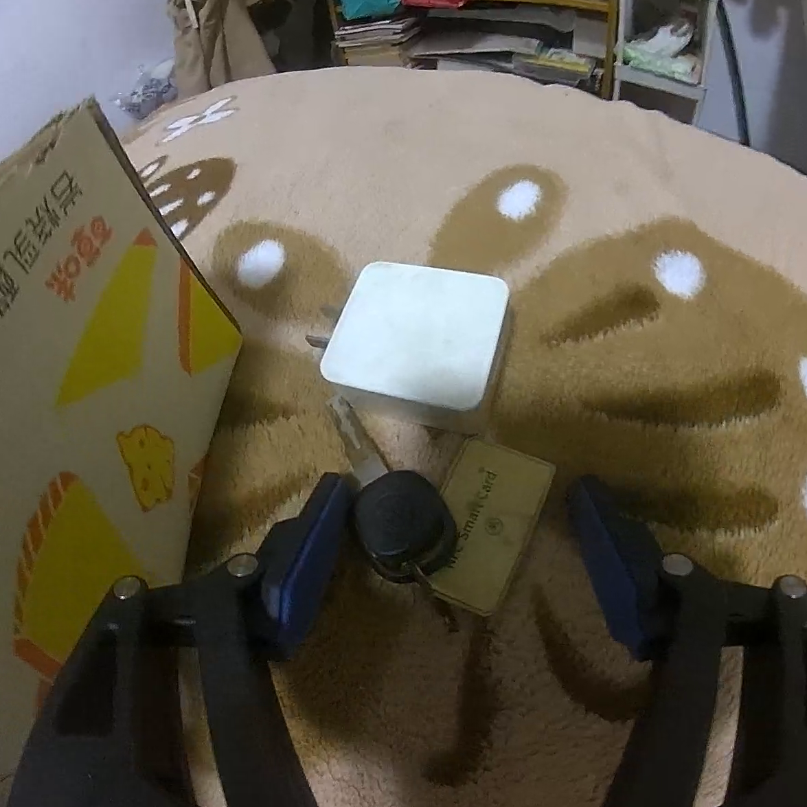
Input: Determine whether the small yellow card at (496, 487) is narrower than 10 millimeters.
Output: no
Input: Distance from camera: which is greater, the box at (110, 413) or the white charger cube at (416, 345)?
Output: white charger cube
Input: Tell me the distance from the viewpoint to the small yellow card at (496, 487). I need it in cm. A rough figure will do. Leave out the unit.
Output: 12
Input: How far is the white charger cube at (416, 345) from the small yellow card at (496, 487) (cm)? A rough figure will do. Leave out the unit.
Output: 5
